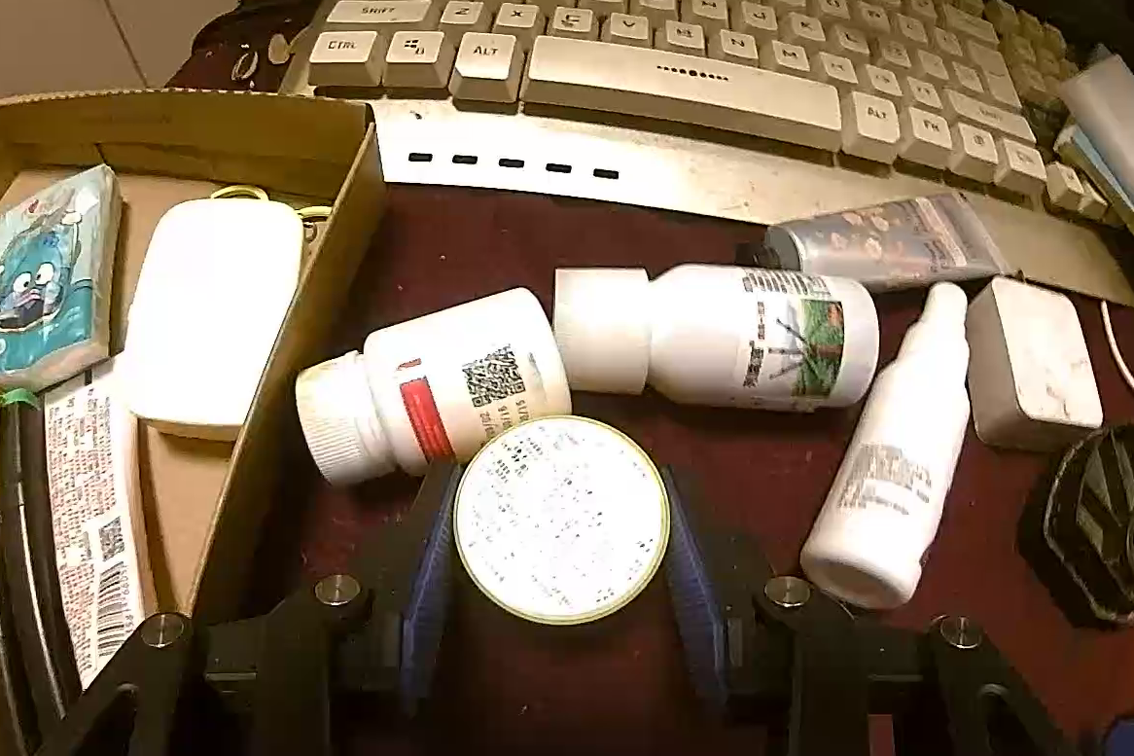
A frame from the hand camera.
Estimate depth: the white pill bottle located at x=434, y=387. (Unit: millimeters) Around 116 millimeters.
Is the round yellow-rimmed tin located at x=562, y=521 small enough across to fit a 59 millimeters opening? Yes
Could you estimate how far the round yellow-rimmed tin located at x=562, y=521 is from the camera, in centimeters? The round yellow-rimmed tin located at x=562, y=521 sits about 10.1 centimeters away.
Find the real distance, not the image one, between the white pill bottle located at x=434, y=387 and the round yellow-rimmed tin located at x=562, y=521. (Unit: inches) Somewhere around 1.4 inches.
